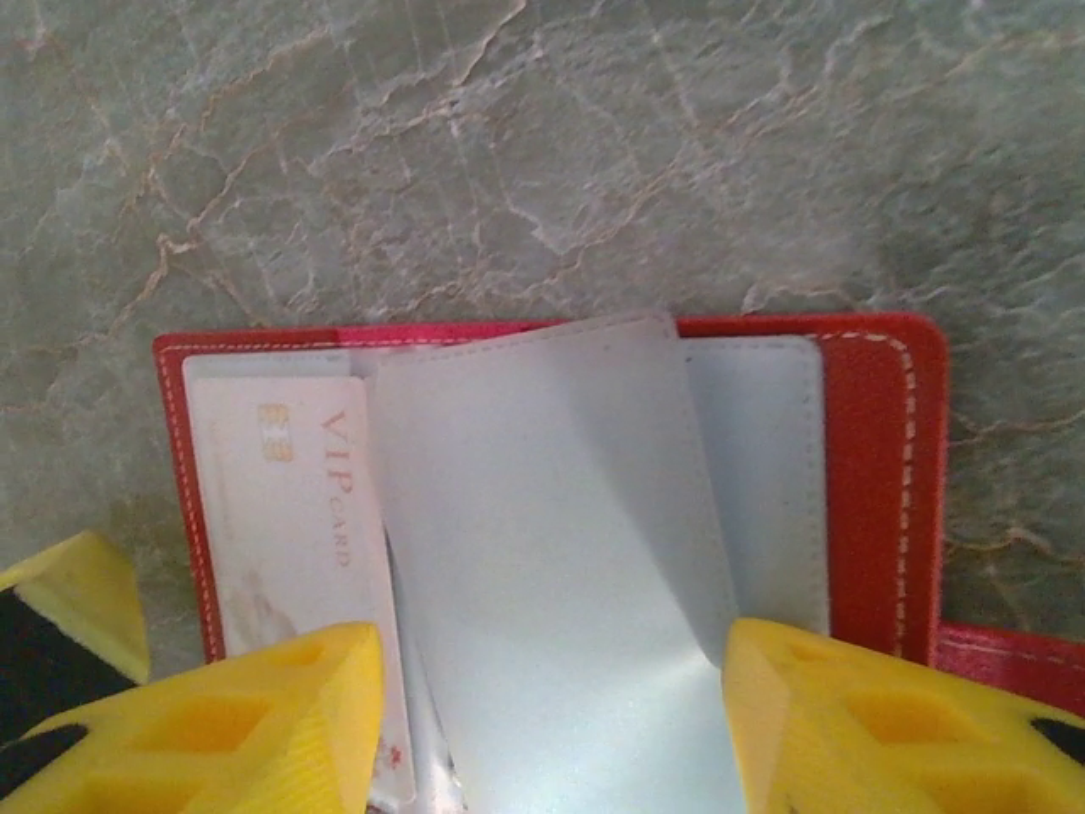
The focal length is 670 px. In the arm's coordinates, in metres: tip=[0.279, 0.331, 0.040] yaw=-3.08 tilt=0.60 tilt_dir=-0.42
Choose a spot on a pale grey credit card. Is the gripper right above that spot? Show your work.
Pale grey credit card: pixel (302, 543)
Where the gripper would land: (592, 613)
Offset right in the image ≈ -0.070 m
Offset up in the image ≈ -0.004 m
Image right, in the arm's axes = (cos(yaw), sin(yaw)) = (cos(-3.08), sin(-3.08)) = (-0.998, -0.062)
Image up, in the arm's axes = (-sin(yaw), cos(yaw)) = (0.062, -0.998)
Move = offset right × image right + offset up × image up = -0.070 × (-0.998, -0.062) + (-0.004) × (0.062, -0.998) = (0.070, 0.008) m
Target = tip + move = (0.279, 0.331) + (0.070, 0.008) = (0.349, 0.339) m
Distance to move = √(0.070² + 0.008²) = 0.070 m
Lined up (within 0.02 m)? 0.070 ≥ 0.02, so no
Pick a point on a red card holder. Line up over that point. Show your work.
Red card holder: pixel (873, 492)
Where the gripper would land: (592, 613)
Offset right in the image ≈ 0.038 m
Offset up in the image ≈ 0.024 m
Image right, in the arm's axes = (cos(yaw), sin(yaw)) = (cos(-3.08), sin(-3.08)) = (-0.998, -0.062)
Image up, in the arm's axes = (-sin(yaw), cos(yaw)) = (0.062, -0.998)
Move = offset right × image right + offset up × image up = 0.038 × (-0.998, -0.062) + 0.024 × (0.062, -0.998) = (-0.036, -0.026) m
Target = tip + move = (0.279, 0.331) + (-0.036, -0.026) = (0.243, 0.305) m
Distance to move = √((-0.036)² + (-0.026)²) = 0.044 m
Lined up to begin with (within 0.02 m)? 0.044 ≥ 0.02, so no
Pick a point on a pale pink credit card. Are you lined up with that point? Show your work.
Pale pink credit card: pixel (280, 511)
Where the gripper would land: (592, 613)
Offset right in the image ≈ -0.076 m
Offset up in the image ≈ 0.002 m
Image right, in the arm's axes = (cos(yaw), sin(yaw)) = (cos(-3.08), sin(-3.08)) = (-0.998, -0.062)
Image up, in the arm's axes = (-sin(yaw), cos(yaw)) = (0.062, -0.998)
Move = offset right × image right + offset up × image up = -0.076 × (-0.998, -0.062) + 0.002 × (0.062, -0.998) = (0.076, 0.003) m
Target = tip + move = (0.279, 0.331) + (0.076, 0.003) = (0.355, 0.334) m
Distance to move = √(0.076² + 0.003²) = 0.076 m
Lined up (within 0.02 m)? 0.076 ≥ 0.02, so no
